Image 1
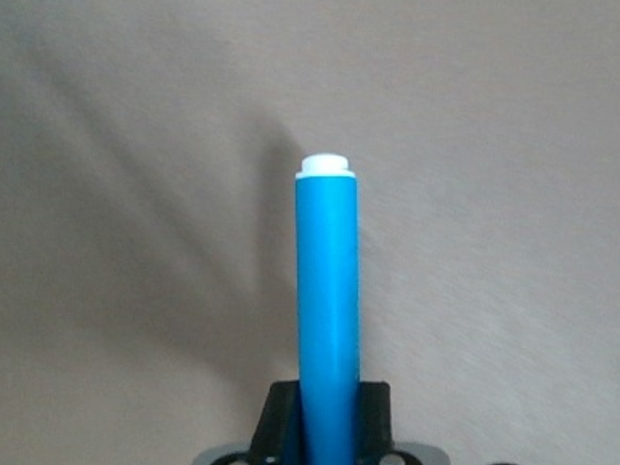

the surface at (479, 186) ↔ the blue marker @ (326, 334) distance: 0.08 meters
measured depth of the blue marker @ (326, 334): 0.15 meters
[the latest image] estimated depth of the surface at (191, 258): 0.19 meters
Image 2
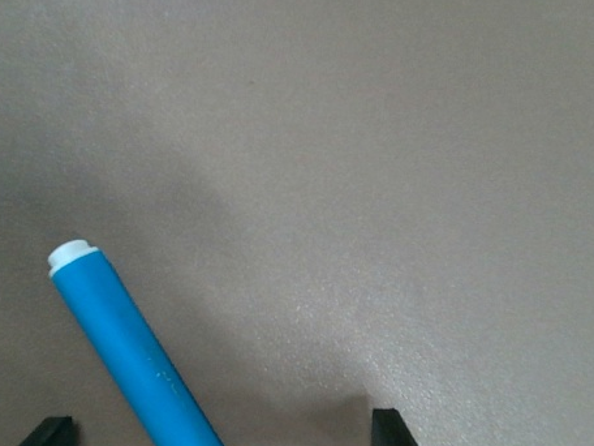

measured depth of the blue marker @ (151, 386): 0.13 meters
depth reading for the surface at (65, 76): 0.14 meters
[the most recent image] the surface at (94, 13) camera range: 0.15 meters
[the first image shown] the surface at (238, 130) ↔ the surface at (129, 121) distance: 0.03 meters
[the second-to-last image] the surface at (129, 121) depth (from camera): 0.18 meters
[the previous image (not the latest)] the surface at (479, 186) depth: 0.19 meters
